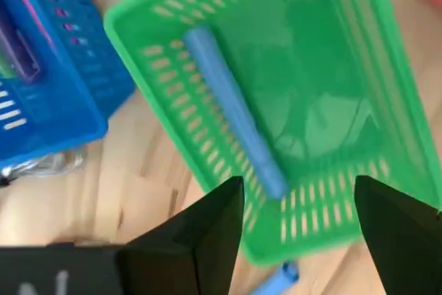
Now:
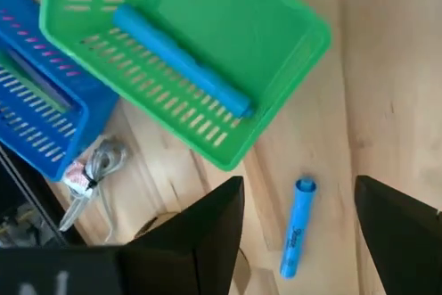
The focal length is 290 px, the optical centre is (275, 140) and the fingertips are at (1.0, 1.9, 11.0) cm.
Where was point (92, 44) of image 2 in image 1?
[153, 57]
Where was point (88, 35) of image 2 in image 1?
[152, 43]
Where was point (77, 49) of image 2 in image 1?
[135, 55]
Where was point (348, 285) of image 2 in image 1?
out of view
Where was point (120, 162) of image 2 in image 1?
[65, 171]
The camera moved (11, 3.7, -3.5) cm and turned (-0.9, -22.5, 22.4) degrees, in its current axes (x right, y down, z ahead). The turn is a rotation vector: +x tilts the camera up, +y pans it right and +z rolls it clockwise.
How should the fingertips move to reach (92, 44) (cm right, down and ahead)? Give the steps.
In image 1: (153, 57)
Lens distortion: small
With the camera's turn undone = (153, 57) rotated by (0.9, 22.5, -22.4) degrees = (250, 87)
Shift in x = 250 − 92 = 158 px
Pixels from centre = 250 − 275 = -25 px
Depth = (focal length × move right − pixels from centre × move ahead) / shift = (290 × 11 − (-25) × (-3.5)) / 158 = (3190 − 87.5) / 158 = 3102.5 / 158 = 19.6 cm
Right of the camera ≈ -12.6 cm
Down from the camera ≈ -6.6 cm
From the fingertips = (right, down, depth) − fingertips = (-12.6, -6.6, 19.6) − (1.0, 1.9, 11.0) = (-13.6, -8.5, 8.6) cm
Between the fingers? no
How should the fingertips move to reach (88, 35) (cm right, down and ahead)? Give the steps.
In image 1: (152, 43)
Lens distortion: small
With the camera's turn undone = (152, 43) rotated by (0.9, 22.5, -22.4) degrees = (245, 76)
Shift in x = 245 − 88 = 157 px
Pixels from centre = 245 − 275 = -30 px
Depth = (focal length × move right − pixels from centre × move ahead) / shift = (290 × 11 − (-30) × (-3.5)) / 157 = (3190 − 105) / 157 = 3085 / 157 = 19.6 cm
Right of the camera ≈ -12.8 cm
Down from the camera ≈ -7.2 cm
From the fingertips = (right, down, depth) − fingertips = (-12.8, -7.2, 19.6) − (1.0, 1.9, 11.0) = (-13.8, -9.1, 8.6) cm
Between the fingers? no
